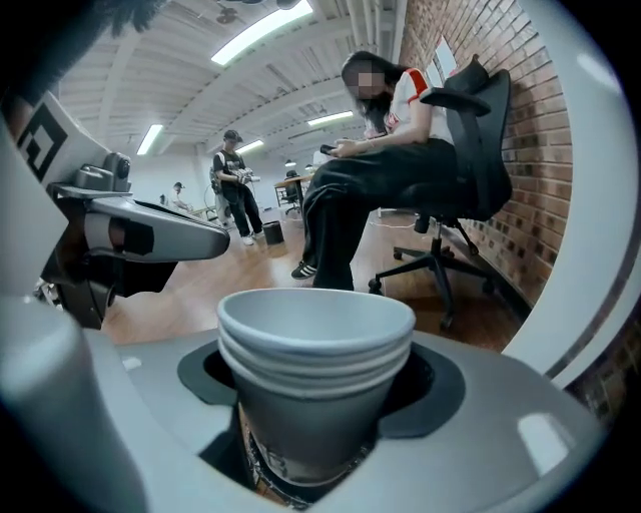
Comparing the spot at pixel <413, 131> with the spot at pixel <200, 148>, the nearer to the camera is the spot at pixel <413, 131>.
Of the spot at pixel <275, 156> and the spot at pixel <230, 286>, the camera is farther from the spot at pixel <275, 156>.
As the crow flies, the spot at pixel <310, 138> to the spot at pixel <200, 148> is 3.29 m.
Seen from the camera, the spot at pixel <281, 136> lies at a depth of 3.91 m.
